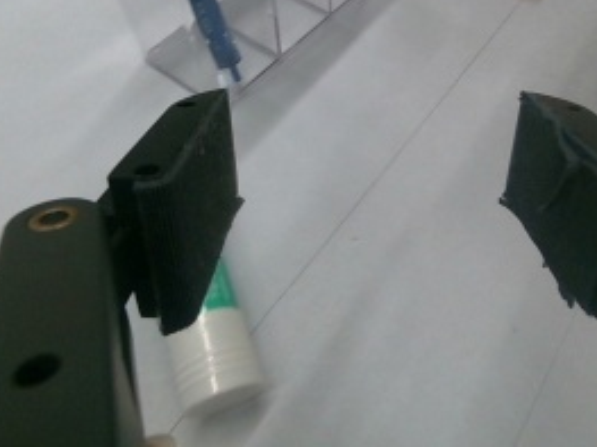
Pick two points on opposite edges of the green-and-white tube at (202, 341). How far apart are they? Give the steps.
Actual span: about 2.4 cm
Opposite edges: (170, 353), (245, 326)
Span in pixels = sqrt((245 - 170)^2 + (353 - 326)^2) = 80 px
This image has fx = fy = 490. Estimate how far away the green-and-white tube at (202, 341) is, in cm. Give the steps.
Distance = focal length * actual span / span in pixels = 490 * 2.4 / 80 = 14.7 cm
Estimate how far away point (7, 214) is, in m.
0.20
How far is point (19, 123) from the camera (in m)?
0.23
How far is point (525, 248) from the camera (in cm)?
19.7
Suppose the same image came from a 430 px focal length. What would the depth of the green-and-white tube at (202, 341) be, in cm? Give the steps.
Distance = focal length * actual span / span in pixels = 430 * 2.4 / 80 = 12.9 cm
